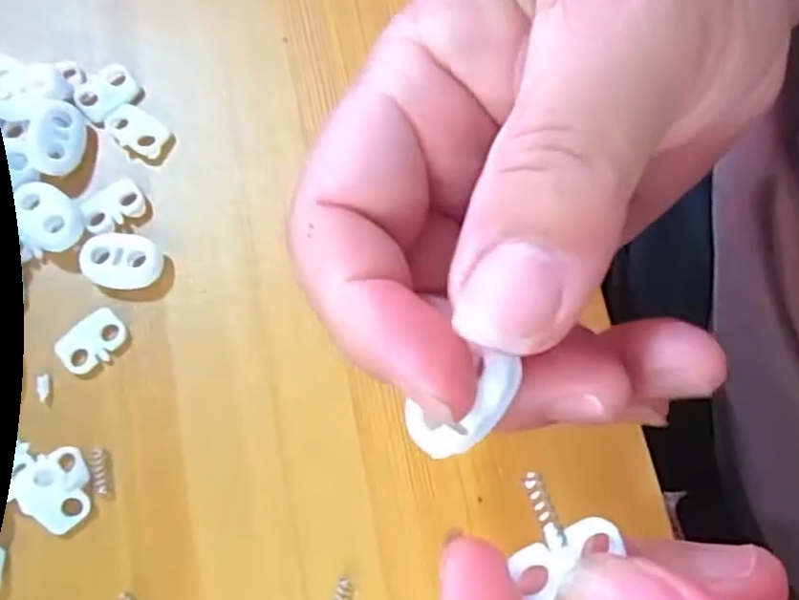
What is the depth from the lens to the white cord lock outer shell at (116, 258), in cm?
20.2
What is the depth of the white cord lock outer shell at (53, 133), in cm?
21.0
